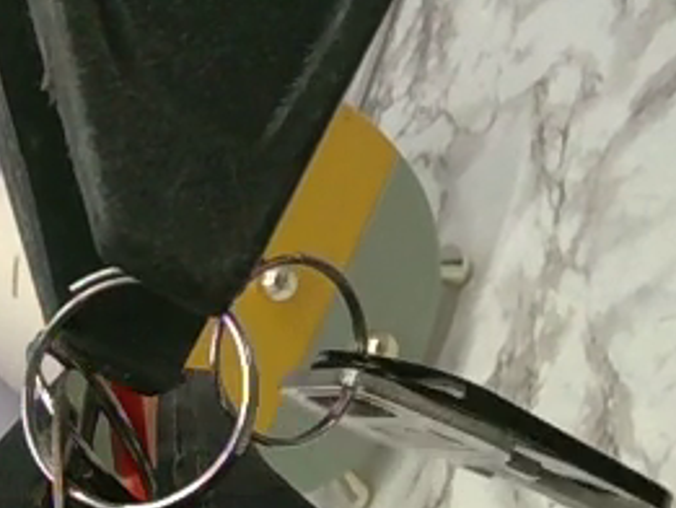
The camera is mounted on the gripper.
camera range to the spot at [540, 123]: 73.9 cm
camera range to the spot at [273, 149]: 9.3 cm
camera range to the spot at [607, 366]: 59.7 cm
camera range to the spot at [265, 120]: 9.4 cm
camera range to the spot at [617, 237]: 63.9 cm
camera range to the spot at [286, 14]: 9.8 cm
